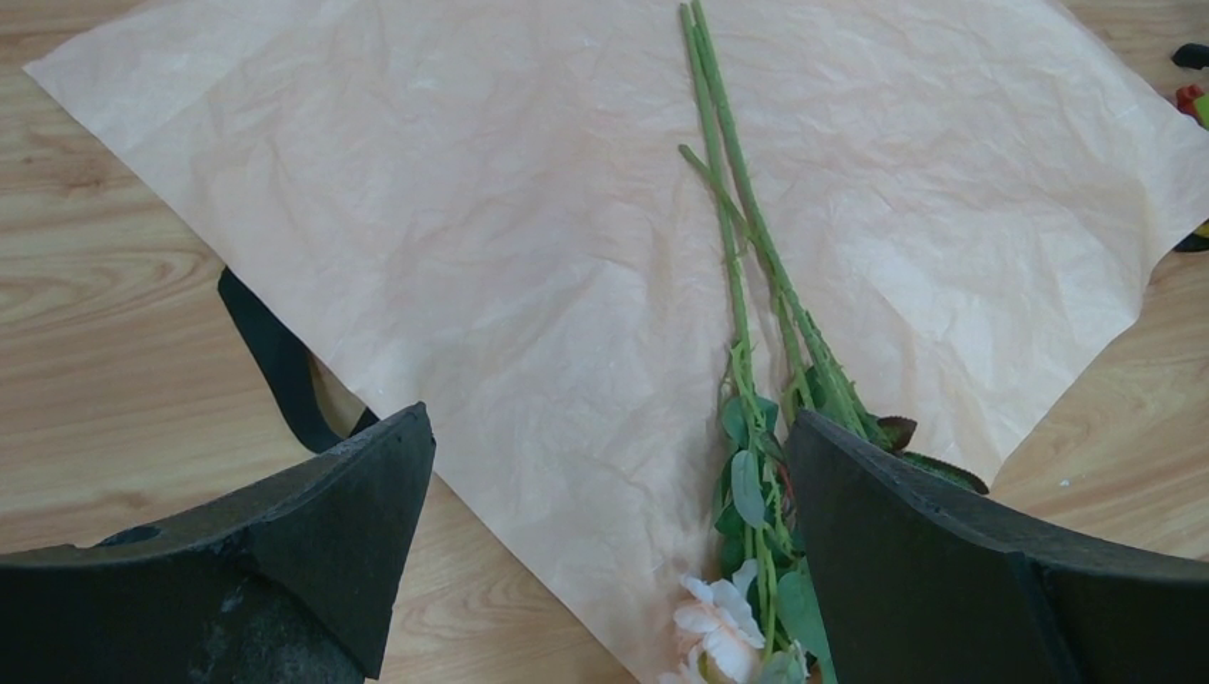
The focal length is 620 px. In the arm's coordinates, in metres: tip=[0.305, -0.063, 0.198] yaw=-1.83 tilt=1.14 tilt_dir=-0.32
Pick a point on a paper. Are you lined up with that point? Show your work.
Paper: pixel (409, 153)
Spot straight below the gripper: (556, 464)
Error right in the image ~ -0.088 m
Error up in the image ~ 0.164 m
Image right, in the arm's axes = (cos(yaw), sin(yaw)) = (cos(-1.83), sin(-1.83)) = (-0.256, -0.967)
Image up, in the arm's axes = (-sin(yaw), cos(yaw)) = (0.967, -0.256)
Move = error right * image right + error up * image up = -0.088 * (-0.256, -0.967) + 0.164 * (0.967, -0.256) = (0.181, 0.043) m
Goal = tip + move = (0.305, -0.063) + (0.181, 0.043) = (0.486, -0.020) m
Distance to move = sqrt(0.181**2 + 0.043**2) = 0.186 m
Lined up (within 0.02 m)? 0.186 >= 0.02, so no
